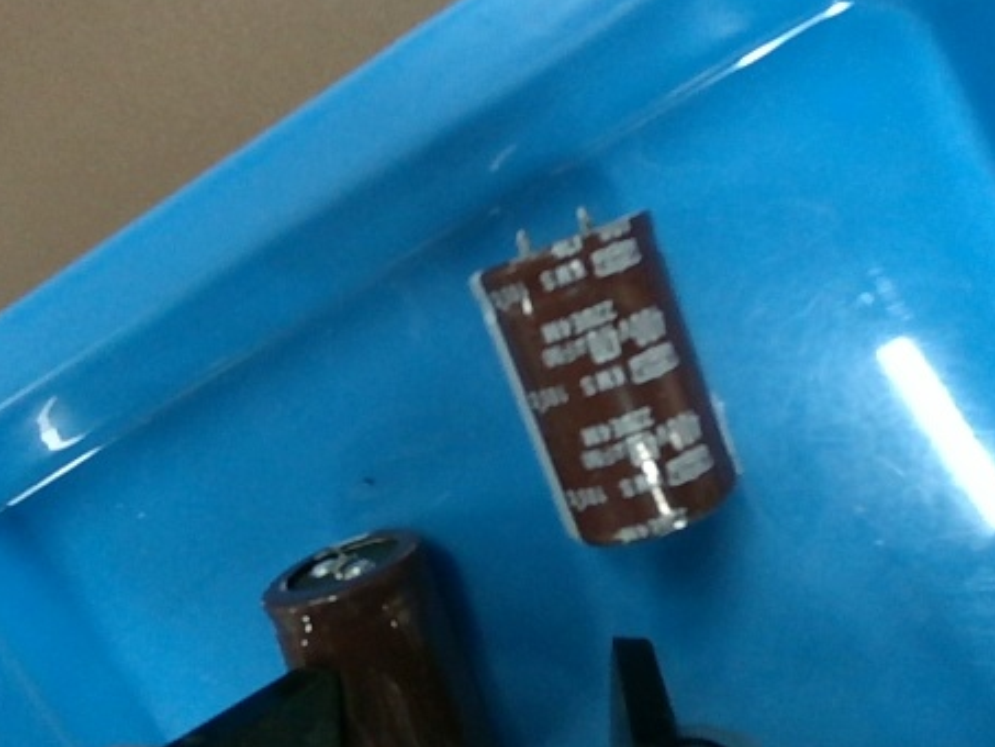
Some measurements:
If the picture were rotated 270 degrees clockwise, would the brown cylindrical capacitor @ 356,611 appear above or below the dark brown capacitor @ 587,326?
A: above B: below
B
A mislabeled point sits on the brown cylindrical capacitor @ 356,611 although it was supposed to mark the dark brown capacitor @ 587,326. Is the mistake an offset to the left or right?
A: right B: left
B
If something struck the blue tray @ 903,93 on its left as seen in the photo, would the blue tray @ 903,93 move toward the edge or the middle of the frame?
A: the edge B: the middle
A
Tapping the blue tray @ 903,93 on its left edge sends it which way, away from the centre or toward the centre of the image?
A: away from the centre B: toward the centre
A
